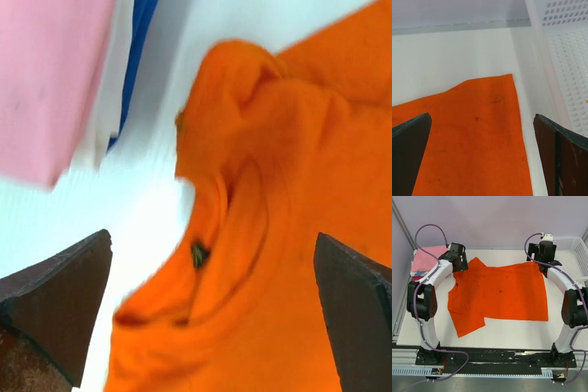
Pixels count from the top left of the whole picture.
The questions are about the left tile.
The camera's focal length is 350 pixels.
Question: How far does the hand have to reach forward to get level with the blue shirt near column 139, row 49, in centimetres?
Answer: Along the gripper's pointing direction, the blue shirt near column 139, row 49 lies ahead of the fingertips by 13.7 cm.

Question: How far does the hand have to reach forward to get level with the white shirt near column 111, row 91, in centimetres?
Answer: Along the gripper's pointing direction, the white shirt near column 111, row 91 lies ahead of the fingertips by 7.0 cm.

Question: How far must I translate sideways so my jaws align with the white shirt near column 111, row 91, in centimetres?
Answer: I need to move sideways to line up with the white shirt near column 111, row 91, and the move is 5.0 cm to the left.

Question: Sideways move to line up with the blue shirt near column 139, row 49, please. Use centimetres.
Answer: Taken left-right from the claw, the blue shirt near column 139, row 49 is located 4.8 cm to the left.

